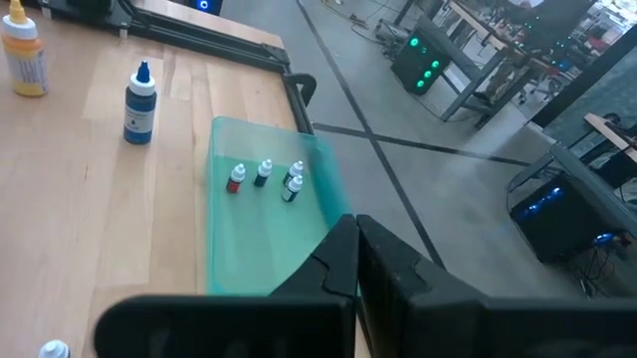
With the translucent green tray at pixel (254, 234) set to zero depth, the surface at (434, 58) sits at three hundred five centimetres.
In camera coordinates, the surface at (34, 214) has a depth of thirty-two centimetres.
Measured from the camera, the surface at (448, 219) is two hundred twenty-four centimetres away.
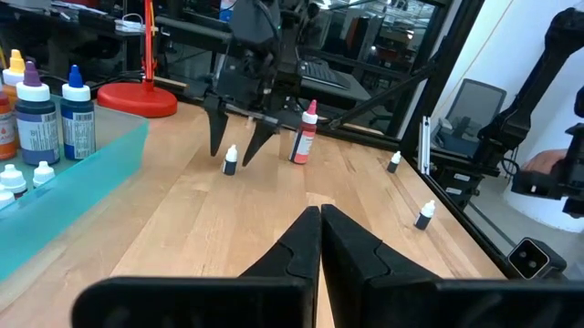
With the bottle at pixel (230, 160) set to zero depth, the surface at (115, 35) sits at one hundred thirty-four centimetres.
In camera coordinates, the surface at (452, 143) has a depth of three hundred twenty centimetres.
Measured from the camera, the surface at (364, 292) is six centimetres away.
